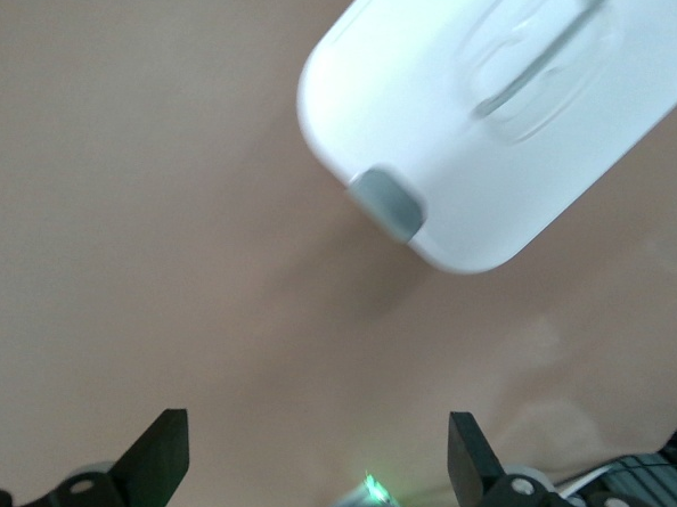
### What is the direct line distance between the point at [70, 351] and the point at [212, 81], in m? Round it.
0.35 meters.

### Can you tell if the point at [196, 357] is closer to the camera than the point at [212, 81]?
No.

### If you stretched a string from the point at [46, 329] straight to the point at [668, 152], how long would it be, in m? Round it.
0.76 meters.

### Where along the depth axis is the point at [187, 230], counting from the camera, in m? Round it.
0.48 meters.

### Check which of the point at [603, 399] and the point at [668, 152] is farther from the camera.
The point at [603, 399].

